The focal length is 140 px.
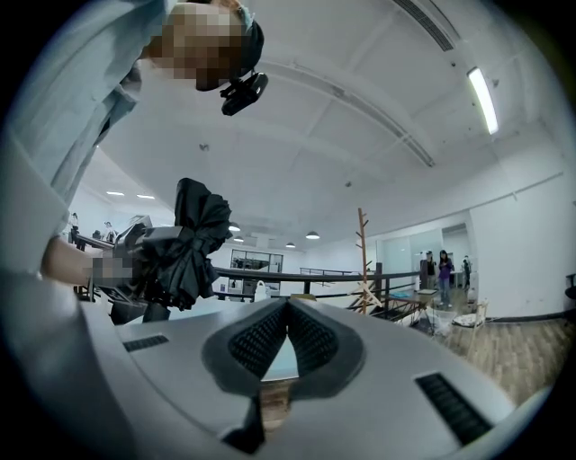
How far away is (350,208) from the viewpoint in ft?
16.273

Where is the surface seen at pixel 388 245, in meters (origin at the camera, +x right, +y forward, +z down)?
(4.149, 4.983, 0.689)

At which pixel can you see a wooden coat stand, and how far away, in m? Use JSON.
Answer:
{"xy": [364, 250], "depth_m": 1.233}

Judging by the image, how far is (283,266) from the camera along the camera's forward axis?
7.098 meters

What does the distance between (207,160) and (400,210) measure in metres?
5.416

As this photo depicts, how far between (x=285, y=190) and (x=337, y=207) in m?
2.375

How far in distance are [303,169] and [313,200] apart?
1784 millimetres

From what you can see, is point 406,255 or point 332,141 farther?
point 406,255

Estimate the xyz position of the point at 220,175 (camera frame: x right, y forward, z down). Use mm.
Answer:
(-2181, 3835, -1702)

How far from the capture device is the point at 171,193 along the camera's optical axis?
9.640 feet

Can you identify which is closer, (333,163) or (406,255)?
(333,163)

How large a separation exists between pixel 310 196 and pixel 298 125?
278.2 cm

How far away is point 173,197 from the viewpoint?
3.015 metres

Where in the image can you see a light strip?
(483, 100)

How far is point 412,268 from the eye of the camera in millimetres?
3872

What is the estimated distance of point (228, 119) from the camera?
82.94 inches

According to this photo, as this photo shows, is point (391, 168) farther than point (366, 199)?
No

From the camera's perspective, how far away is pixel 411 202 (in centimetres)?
276.9

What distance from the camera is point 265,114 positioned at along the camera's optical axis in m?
2.082
